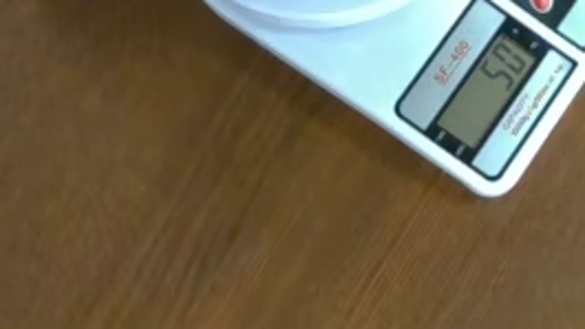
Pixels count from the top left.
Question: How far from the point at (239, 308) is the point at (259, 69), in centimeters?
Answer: 11.0 centimeters

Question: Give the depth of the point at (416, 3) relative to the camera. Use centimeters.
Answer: 31.6 centimeters

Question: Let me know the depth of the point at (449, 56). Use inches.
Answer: 12.2 inches

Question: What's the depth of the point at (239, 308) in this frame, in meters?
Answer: 0.329 meters

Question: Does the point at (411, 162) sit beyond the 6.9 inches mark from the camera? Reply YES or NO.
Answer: YES

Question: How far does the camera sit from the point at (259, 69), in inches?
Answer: 13.8 inches

